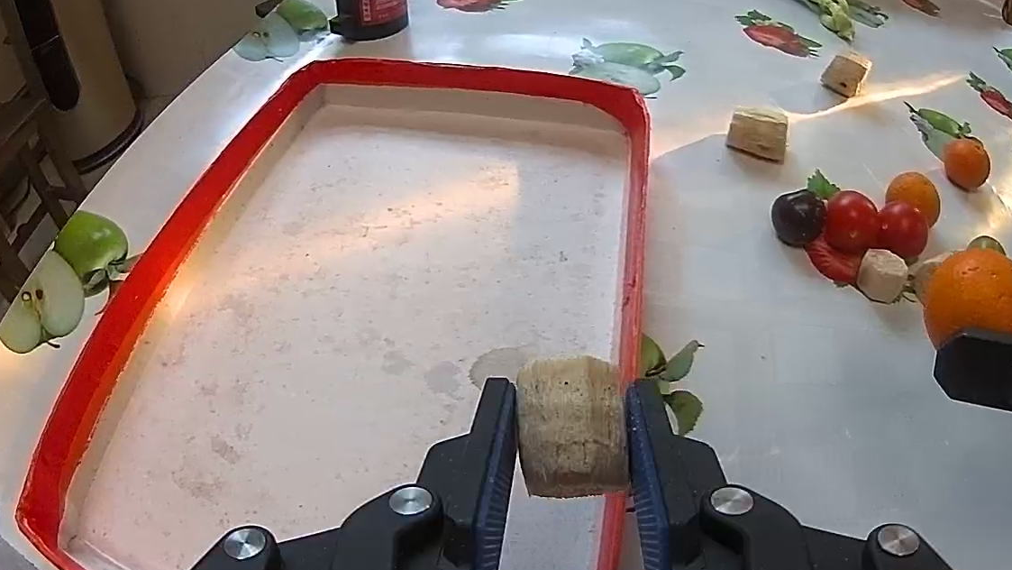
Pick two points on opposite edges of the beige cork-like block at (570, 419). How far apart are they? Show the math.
Real span: about 2.9 cm
Opposite edges: (566, 357), (576, 497)
Apparent span = sqrt((576 - 566)^2 + (497 - 357)^2) = 140 px
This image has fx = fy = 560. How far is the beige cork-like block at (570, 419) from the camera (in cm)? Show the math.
Depth = focal length * real span / apparent span = 560 * 2.9 / 140 = 11.6 cm
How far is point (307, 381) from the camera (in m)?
0.194
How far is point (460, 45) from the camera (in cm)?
38.7
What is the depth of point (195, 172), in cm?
27.1
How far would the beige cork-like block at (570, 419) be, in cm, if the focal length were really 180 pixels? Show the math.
Depth = focal length * real span / apparent span = 180 * 2.9 / 140 = 3.7 cm
